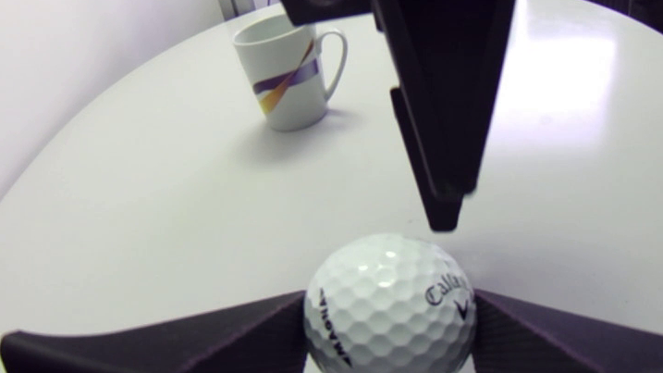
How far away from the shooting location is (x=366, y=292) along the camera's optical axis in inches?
4.43

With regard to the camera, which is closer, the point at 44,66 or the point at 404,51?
the point at 404,51

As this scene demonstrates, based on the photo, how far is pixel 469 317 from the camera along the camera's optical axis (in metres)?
0.114

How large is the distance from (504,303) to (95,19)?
880mm

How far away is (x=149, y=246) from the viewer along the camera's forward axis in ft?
1.090

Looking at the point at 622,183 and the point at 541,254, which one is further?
the point at 622,183

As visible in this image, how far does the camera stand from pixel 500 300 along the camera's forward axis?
0.344 feet

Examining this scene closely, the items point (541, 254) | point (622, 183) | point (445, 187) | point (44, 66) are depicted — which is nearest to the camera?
point (445, 187)

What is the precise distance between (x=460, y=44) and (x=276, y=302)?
0.090m

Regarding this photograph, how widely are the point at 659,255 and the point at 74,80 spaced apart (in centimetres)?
87.4

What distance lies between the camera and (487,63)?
4.29 inches

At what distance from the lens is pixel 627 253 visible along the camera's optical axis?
218 millimetres

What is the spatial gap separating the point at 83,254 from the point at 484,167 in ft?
1.204

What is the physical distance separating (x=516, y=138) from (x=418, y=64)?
25.2 centimetres

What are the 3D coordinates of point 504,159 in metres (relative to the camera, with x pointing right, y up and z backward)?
(0.136, 0.022, -0.312)

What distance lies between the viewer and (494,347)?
0.100m

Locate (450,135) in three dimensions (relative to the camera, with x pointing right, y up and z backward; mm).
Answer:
(33, 14, -112)

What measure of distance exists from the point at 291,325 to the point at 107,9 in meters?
0.874

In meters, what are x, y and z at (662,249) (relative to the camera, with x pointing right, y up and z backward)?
(0.214, -0.042, -0.209)

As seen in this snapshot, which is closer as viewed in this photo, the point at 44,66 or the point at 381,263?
the point at 381,263

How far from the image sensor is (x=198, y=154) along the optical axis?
425mm

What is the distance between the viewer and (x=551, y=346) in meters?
0.067

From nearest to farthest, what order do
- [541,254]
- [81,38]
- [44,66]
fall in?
[541,254] → [44,66] → [81,38]
